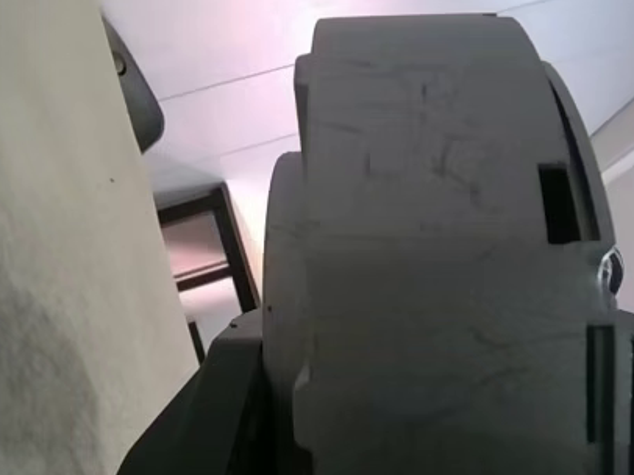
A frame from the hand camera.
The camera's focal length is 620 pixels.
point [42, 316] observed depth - 30.9 cm
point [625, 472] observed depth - 6.2 cm
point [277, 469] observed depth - 7.7 cm
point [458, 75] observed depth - 8.5 cm
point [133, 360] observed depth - 43.4 cm
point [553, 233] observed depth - 7.0 cm
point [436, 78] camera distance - 8.4 cm
